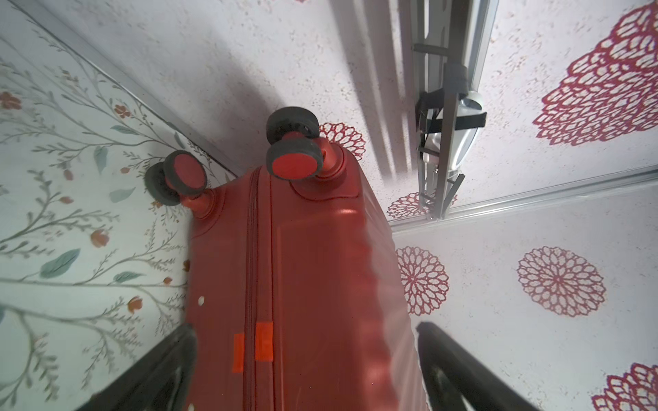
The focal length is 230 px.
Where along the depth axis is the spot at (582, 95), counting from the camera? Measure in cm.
37.7cm
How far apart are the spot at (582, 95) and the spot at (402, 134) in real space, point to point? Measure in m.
0.280m
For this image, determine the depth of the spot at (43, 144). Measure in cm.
20.5cm
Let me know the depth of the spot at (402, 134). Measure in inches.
17.4in
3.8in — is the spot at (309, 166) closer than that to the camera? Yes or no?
No
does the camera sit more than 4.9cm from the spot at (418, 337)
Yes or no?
Yes
